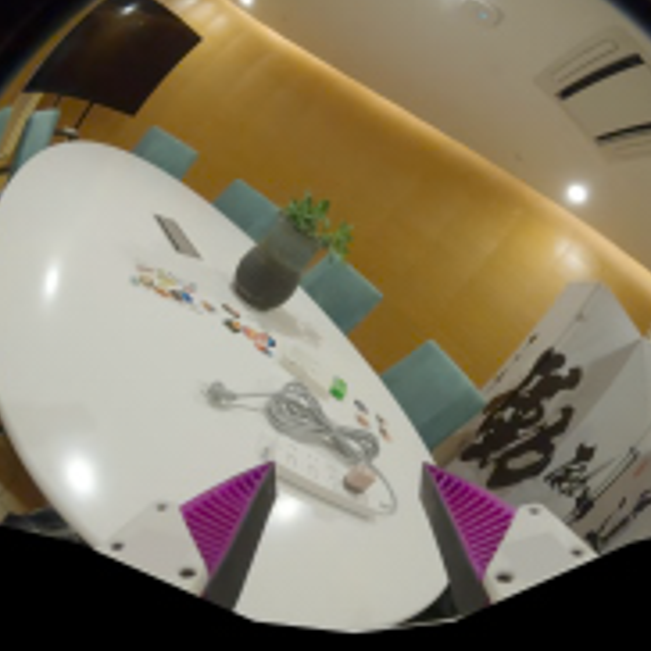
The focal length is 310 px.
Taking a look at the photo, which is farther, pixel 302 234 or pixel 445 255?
pixel 445 255

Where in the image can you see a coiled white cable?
[305, 420]

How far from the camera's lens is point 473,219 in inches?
104.80

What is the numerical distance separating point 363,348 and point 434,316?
0.773 m

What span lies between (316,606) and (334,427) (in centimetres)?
37.0

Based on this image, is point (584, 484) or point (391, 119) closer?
point (584, 484)

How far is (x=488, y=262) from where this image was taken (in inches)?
100.43

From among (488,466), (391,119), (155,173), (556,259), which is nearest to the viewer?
(488,466)

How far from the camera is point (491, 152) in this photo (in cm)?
227.0

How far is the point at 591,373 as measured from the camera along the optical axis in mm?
1117

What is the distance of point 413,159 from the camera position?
2.998 m

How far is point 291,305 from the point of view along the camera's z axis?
1260 millimetres

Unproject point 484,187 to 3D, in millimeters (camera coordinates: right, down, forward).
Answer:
(1549, -1423, 2630)

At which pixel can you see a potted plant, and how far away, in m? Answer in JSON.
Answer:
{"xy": [277, 255], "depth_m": 0.897}

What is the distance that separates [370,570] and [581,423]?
1.455m

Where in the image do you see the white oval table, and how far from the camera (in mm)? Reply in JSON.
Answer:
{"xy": [116, 327], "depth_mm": 464}

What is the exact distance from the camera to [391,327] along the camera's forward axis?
2.956 m

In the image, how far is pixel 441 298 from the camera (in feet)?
8.986

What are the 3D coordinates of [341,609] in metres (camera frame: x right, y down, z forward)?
(0.010, 0.377, 0.285)

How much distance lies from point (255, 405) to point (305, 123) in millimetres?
3508
